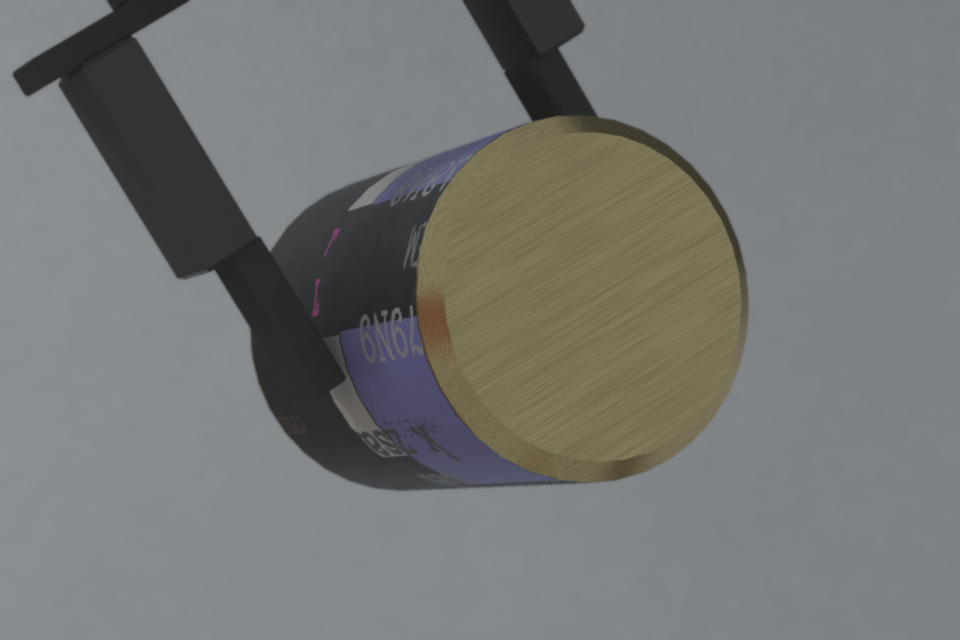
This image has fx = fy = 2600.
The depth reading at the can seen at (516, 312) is 51.1 centimeters.
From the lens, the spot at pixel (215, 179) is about 53.6 centimeters away.
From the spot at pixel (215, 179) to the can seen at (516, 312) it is 7.2 centimeters.
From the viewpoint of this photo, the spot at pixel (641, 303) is 52.2 centimeters away.
